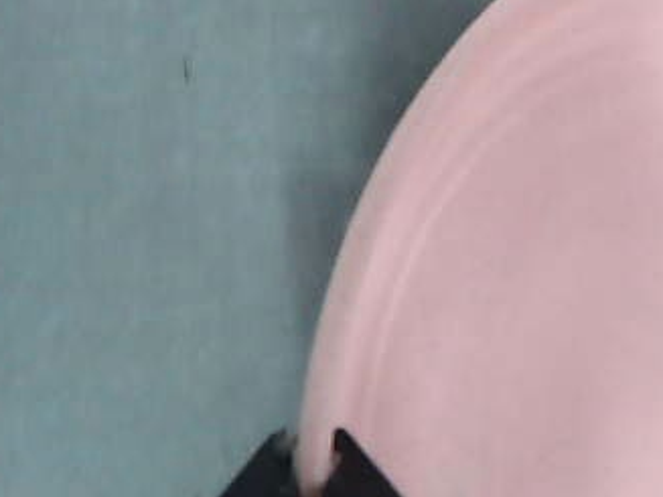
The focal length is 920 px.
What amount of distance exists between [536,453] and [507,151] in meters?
0.057

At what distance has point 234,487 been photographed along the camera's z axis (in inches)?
4.08

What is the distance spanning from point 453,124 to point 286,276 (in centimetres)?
34.3

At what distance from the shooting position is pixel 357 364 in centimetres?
14.8

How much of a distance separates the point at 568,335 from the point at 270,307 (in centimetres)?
32.1

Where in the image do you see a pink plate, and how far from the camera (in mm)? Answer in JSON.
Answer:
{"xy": [641, 341], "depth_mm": 187}

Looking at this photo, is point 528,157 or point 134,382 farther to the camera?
point 134,382

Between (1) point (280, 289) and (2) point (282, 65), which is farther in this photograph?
(2) point (282, 65)

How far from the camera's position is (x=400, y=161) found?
146 mm

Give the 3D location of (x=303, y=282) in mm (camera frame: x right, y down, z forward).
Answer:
(-15, 19, 493)

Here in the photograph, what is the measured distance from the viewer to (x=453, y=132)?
6.26 inches

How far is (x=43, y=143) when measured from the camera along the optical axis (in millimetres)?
535

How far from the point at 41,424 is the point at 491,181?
37.6 centimetres

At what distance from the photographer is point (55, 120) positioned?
0.539 m

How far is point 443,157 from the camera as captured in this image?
15.8 centimetres

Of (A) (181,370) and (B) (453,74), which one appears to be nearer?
(B) (453,74)

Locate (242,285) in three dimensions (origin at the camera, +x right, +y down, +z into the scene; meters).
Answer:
(-0.048, 0.020, 0.497)

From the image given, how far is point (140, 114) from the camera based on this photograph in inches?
21.08
